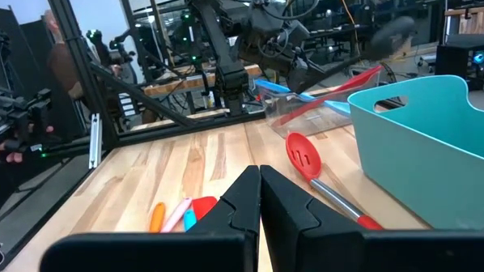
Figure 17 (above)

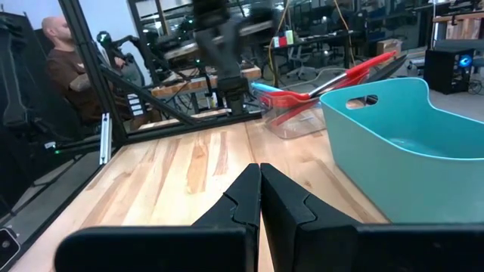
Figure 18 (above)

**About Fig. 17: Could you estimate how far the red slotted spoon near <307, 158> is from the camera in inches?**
17 inches

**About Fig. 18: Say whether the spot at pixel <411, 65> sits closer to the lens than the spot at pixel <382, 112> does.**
No

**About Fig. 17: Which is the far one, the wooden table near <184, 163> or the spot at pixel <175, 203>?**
The wooden table near <184, 163>

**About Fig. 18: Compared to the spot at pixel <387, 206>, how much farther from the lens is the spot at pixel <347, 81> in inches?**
10 inches

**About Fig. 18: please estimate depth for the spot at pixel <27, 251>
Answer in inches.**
14 inches

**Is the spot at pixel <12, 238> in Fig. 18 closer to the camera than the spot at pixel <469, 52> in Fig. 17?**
Yes

